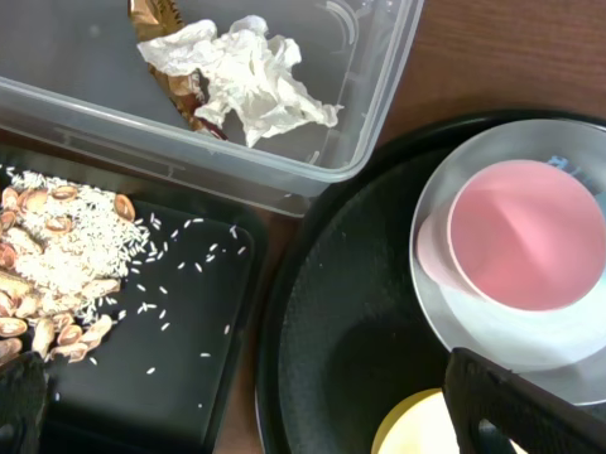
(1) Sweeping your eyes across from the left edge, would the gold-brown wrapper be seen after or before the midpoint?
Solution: Before.
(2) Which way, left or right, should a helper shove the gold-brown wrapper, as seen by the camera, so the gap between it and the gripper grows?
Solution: Left.
